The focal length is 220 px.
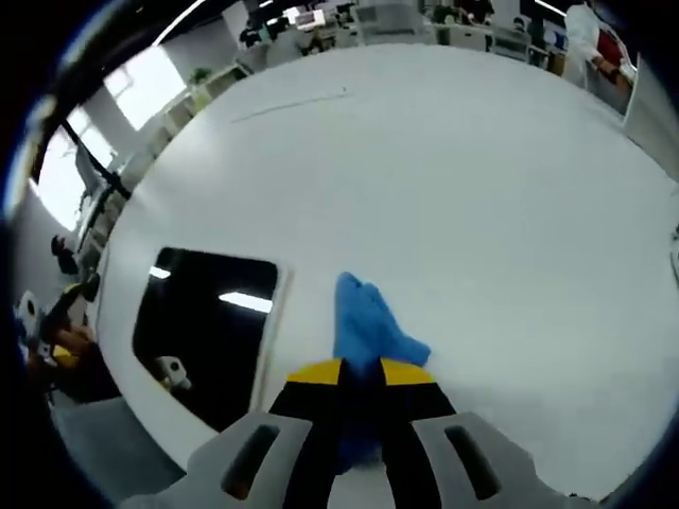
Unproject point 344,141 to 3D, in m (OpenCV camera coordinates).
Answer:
(-0.008, -0.144, 0.245)

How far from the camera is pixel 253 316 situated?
0.160m

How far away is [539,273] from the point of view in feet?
0.434

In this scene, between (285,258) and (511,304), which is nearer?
(511,304)

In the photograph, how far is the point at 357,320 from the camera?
11.7cm

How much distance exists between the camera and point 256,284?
6.80 inches

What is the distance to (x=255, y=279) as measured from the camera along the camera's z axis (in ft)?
0.575

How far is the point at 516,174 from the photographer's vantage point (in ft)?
0.583

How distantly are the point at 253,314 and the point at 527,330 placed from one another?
20.9 cm

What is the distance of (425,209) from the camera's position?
0.586 ft

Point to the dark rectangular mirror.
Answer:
[202,323]

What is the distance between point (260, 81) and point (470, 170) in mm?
840

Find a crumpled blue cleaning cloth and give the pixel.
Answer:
[368,329]

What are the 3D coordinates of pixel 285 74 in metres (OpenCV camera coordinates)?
(-0.216, -0.617, 0.532)

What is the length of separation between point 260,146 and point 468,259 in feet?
1.034

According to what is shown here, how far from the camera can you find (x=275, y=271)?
174 millimetres

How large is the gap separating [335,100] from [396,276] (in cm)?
33.5

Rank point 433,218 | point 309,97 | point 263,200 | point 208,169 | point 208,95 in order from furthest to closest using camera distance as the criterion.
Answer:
1. point 208,95
2. point 309,97
3. point 208,169
4. point 263,200
5. point 433,218

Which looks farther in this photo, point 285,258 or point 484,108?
point 484,108
